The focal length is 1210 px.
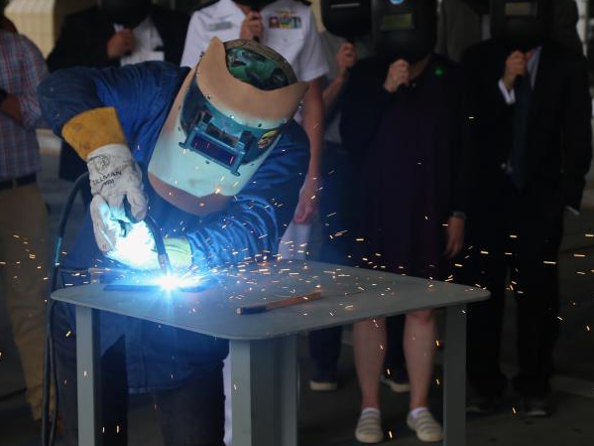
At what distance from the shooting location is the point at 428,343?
4.69 metres

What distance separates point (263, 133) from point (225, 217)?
0.29 metres

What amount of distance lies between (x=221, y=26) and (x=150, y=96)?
64.4 inches

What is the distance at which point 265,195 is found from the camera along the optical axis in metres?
2.98

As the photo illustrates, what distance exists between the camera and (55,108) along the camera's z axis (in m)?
2.98

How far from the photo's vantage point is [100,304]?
268cm

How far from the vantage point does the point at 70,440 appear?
316 cm

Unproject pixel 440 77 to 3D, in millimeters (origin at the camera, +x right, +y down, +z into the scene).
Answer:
(544, -549, 4625)

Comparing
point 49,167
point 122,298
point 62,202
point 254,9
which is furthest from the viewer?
point 49,167

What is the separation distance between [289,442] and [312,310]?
29 cm

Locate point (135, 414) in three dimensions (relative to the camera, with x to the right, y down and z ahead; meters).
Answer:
(-0.67, 0.80, 5.00)

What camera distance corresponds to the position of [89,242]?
317cm

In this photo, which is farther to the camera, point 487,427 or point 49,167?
point 49,167

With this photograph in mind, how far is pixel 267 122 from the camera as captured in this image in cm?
272

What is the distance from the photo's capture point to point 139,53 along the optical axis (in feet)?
17.8

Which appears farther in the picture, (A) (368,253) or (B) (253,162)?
(A) (368,253)

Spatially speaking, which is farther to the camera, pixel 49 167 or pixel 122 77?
pixel 49 167

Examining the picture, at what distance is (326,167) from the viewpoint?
504 cm

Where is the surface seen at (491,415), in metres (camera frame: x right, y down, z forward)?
(0.79, 0.79, 4.98)

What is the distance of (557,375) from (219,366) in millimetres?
2865

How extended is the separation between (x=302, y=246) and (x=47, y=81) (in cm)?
188

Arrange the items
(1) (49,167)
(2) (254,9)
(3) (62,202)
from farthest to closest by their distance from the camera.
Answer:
(1) (49,167)
(3) (62,202)
(2) (254,9)

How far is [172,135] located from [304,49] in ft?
6.00
